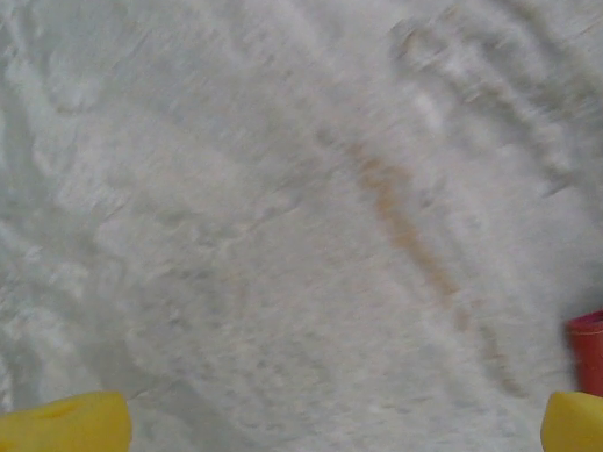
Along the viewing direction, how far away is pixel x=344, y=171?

Approximately 17.6 centimeters.

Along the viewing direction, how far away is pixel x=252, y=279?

Approximately 16.2 centimeters.

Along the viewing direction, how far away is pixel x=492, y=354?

Approximately 18.0 centimeters.

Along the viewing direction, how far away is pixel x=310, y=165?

Approximately 17.3 centimeters.

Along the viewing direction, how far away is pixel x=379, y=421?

Approximately 16.5 centimeters.

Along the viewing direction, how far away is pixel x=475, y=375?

Approximately 17.7 centimeters.

